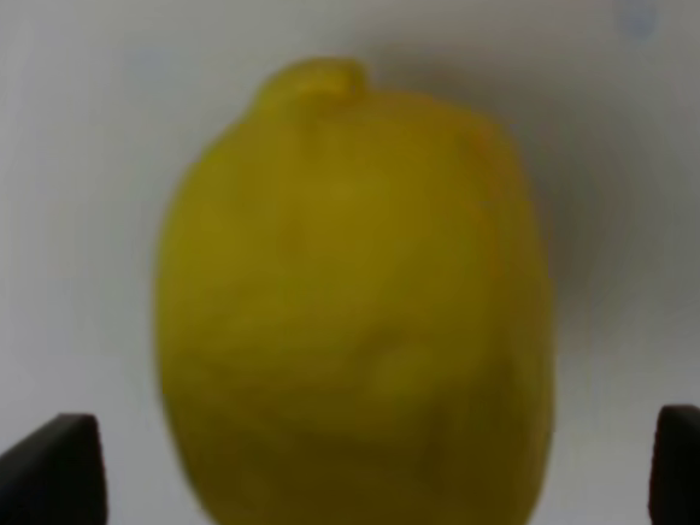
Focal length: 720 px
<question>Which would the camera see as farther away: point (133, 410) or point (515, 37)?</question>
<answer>Point (133, 410)</answer>
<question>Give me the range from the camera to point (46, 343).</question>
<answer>15.1 cm</answer>
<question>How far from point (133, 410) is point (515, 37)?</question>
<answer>10.8 cm</answer>
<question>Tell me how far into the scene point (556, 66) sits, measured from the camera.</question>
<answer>12.9 cm</answer>
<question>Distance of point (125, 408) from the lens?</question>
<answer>15.7 cm</answer>
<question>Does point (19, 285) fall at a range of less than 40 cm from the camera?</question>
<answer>Yes</answer>
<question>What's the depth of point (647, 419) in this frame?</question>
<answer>15.3 cm</answer>
